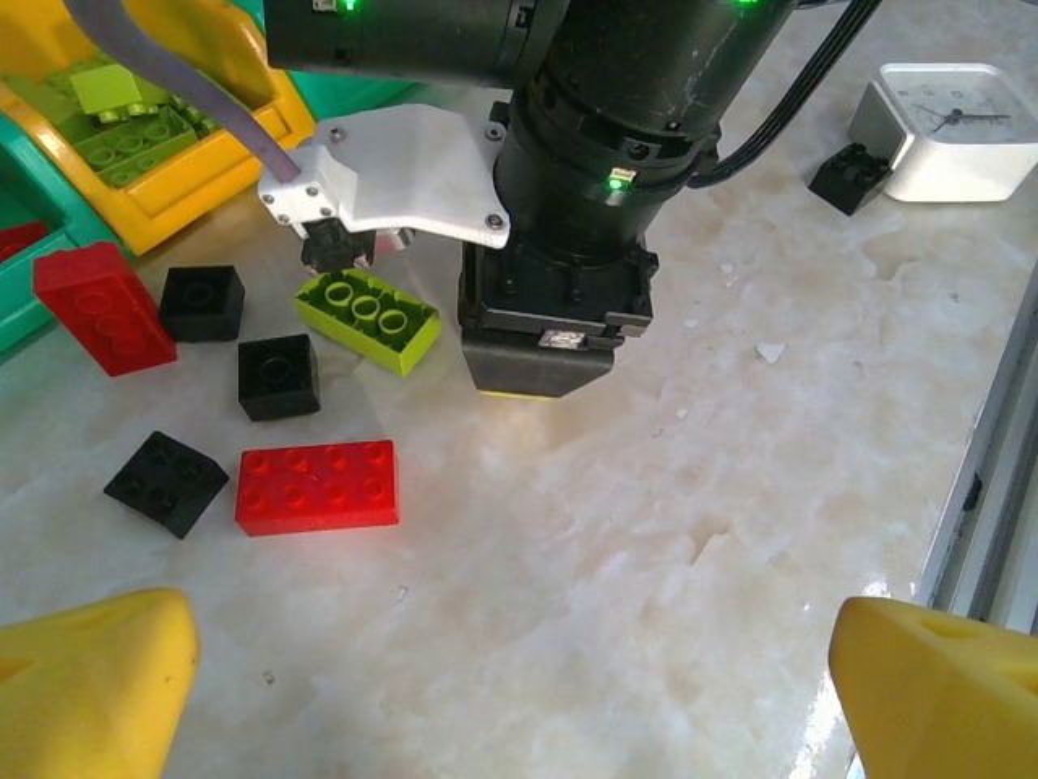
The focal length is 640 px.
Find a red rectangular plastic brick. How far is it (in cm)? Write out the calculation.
Pixel: (333, 486)
Edge pixels: (238, 494), (397, 481)
Apparent size = √((397 - 238)² + (494 - 481)²) = 160 px
Actual size ≈ 6.3 cm
Depth = focal length · actual size / apparent size = 640 · 6.3 / 160 = 25.2 cm
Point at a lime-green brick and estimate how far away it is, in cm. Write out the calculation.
Pixel: (351, 307)
Edge pixels: (308, 283), (429, 348)
Apparent size = √((429 - 308)² + (348 - 283)²) = 137 px
Actual size ≈ 6.8 cm
Depth = focal length · actual size / apparent size = 640 · 6.8 / 137 = 31.8 cm
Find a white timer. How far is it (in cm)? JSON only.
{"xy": [952, 125], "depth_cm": 37.7}
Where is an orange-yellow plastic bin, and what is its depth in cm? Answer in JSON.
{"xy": [211, 33], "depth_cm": 34.2}
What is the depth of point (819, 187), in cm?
38.7
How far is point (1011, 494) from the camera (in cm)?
29.6
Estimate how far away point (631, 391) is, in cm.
31.2
